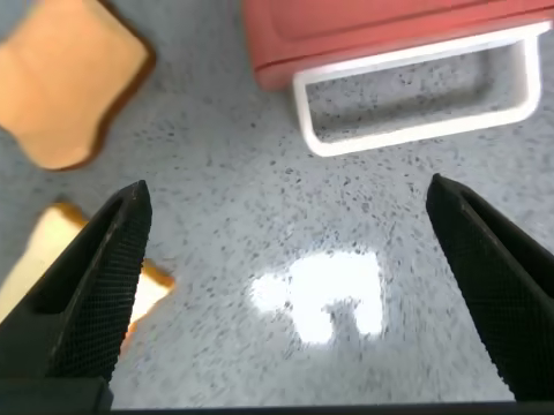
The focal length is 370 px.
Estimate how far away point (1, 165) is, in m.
0.29
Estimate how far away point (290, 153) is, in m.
0.28
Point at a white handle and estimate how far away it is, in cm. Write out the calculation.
Location: (518, 36)
Endpoints: (298, 117), (539, 70)
Span in the image = √((539 - 298)² + (117 - 70)²) = 246 px
Real span ≈ 15.1 cm
Distance = focal length · real span / span in the image = 370 · 15.1 / 246 = 22.7 cm
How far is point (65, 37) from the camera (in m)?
0.25
